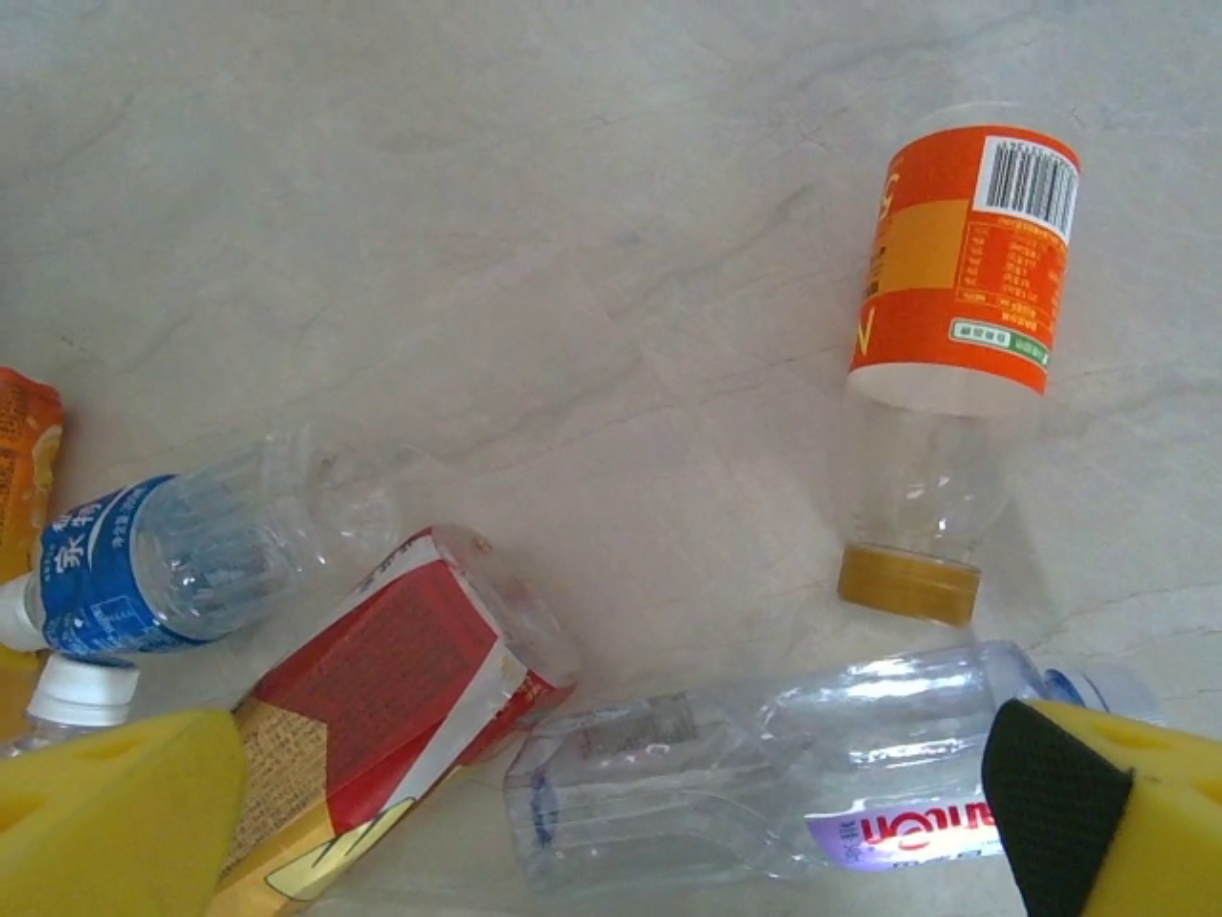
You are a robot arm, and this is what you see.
- the orange label at column 978, row 199 width: 5 centimetres
